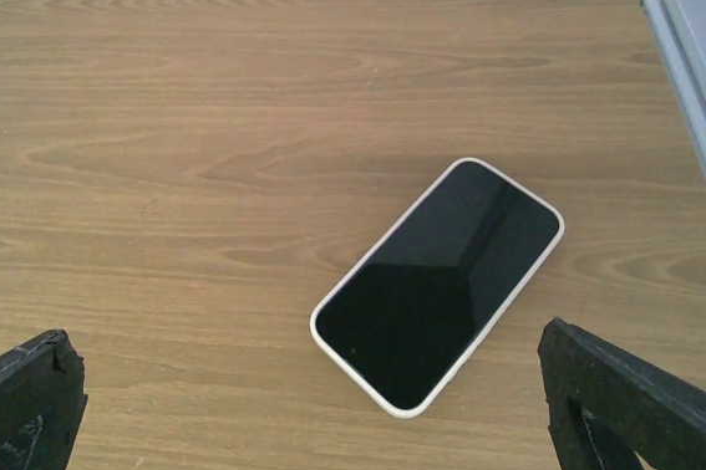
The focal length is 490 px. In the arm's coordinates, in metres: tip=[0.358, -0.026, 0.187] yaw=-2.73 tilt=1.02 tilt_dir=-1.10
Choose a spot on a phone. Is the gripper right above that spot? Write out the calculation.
Phone: pixel (411, 311)
Spot straight below the gripper: (343, 436)
Error right in the image ~ 0.039 m
Error up in the image ~ 0.060 m
Image right, in the arm's axes = (cos(yaw), sin(yaw)) = (cos(-2.73), sin(-2.73)) = (-0.916, -0.400)
Image up, in the arm's axes = (-sin(yaw), cos(yaw)) = (0.400, -0.916)
Move = error right * image right + error up * image up = 0.039 * (-0.916, -0.400) + 0.060 * (0.400, -0.916) = (-0.012, -0.071) m
Goal = tip + move = (0.358, -0.026) + (-0.012, -0.071) = (0.346, -0.097) m
Distance to move = sqrt((-0.012)**2 + (-0.071)**2) = 0.072 m
Lined up (within 0.02 m)? 0.072 >= 0.02, so no
